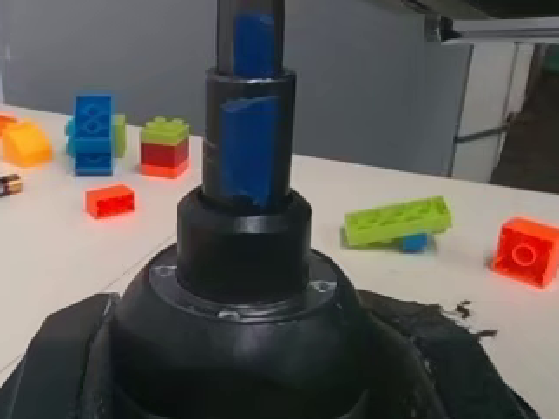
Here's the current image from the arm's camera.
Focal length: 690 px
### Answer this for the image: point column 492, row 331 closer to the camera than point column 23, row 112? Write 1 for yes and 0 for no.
1

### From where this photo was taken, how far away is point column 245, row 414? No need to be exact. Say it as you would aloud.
three inches

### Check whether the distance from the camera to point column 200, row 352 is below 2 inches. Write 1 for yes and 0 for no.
0

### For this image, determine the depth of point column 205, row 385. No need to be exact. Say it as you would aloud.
three inches

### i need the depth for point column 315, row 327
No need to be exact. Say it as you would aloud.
three inches

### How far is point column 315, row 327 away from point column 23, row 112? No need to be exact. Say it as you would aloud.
twenty-nine inches

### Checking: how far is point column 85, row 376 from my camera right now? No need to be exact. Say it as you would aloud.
three inches

